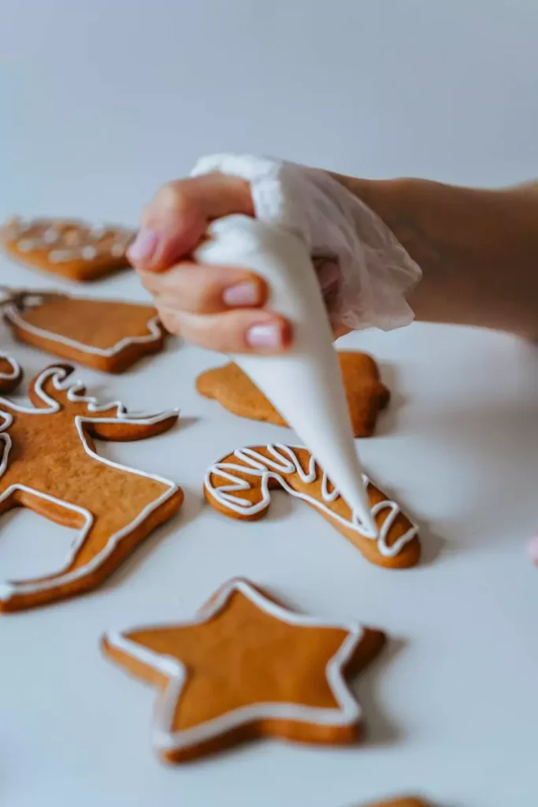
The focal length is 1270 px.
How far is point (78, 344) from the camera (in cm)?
51.3
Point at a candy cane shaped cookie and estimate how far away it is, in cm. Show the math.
Pixel: (313, 488)
Endpoints: (213, 463), (418, 542)
Span in the image = sqrt((418 - 213)**2 + (542 - 463)**2) = 220 px
Physical span ~ 7.2 cm
Depth = focal length * physical span / span in the image = 1270 * 7.2 / 220 = 41.6 cm
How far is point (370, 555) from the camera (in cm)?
39.4
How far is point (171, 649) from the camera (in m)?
0.361
